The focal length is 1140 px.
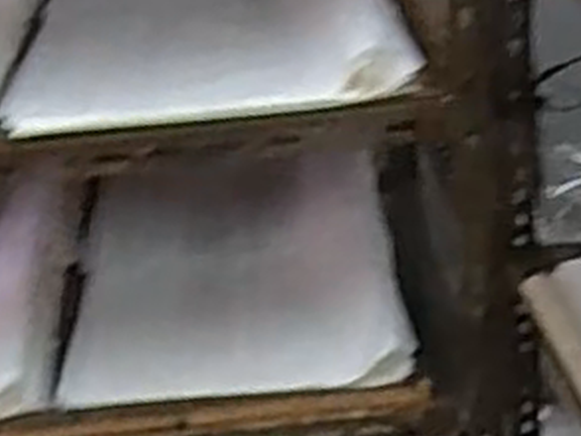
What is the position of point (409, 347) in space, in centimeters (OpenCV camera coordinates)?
(11.6, 12.6, 113.7)

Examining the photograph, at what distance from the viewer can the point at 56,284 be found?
4.287 feet

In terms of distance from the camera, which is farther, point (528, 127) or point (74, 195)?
point (74, 195)

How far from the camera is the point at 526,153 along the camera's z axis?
1070 millimetres

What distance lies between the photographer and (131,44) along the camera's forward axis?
1185mm

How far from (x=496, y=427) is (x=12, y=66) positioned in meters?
0.605

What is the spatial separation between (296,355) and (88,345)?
232 mm

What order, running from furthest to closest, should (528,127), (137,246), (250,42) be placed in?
(137,246)
(250,42)
(528,127)

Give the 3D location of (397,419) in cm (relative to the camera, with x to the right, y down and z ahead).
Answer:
(10.7, 20.0, 116.5)

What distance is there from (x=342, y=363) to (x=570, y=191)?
71.2cm

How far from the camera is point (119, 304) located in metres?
1.316

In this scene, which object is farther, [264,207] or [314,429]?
[264,207]

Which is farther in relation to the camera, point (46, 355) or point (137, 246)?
point (137, 246)

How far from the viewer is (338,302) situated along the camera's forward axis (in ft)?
4.031

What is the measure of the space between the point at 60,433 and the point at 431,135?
468 mm

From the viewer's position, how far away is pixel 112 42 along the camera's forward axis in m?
1.196

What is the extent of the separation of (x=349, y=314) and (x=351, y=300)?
0.022m

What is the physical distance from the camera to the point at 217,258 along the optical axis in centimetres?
136.3

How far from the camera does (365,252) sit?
127.9cm

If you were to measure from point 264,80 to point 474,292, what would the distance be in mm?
284

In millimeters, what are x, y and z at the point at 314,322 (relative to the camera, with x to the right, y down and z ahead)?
(25, 109, 1217)

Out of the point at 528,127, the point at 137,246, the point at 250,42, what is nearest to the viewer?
the point at 528,127

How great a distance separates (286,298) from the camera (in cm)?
127.1
